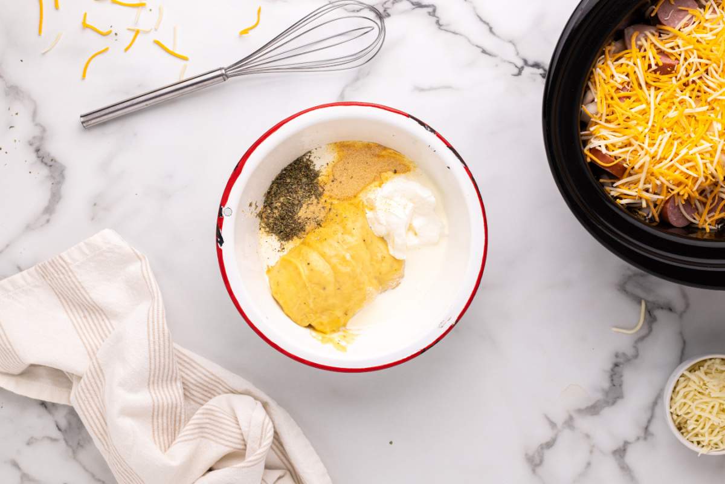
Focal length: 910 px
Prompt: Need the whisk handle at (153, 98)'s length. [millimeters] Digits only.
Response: 123

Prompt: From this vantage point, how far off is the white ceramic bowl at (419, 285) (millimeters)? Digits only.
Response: 718

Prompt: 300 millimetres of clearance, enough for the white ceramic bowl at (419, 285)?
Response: Yep.

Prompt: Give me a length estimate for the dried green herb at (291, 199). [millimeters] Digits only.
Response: 69

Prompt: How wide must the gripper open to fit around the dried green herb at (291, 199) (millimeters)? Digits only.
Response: 48

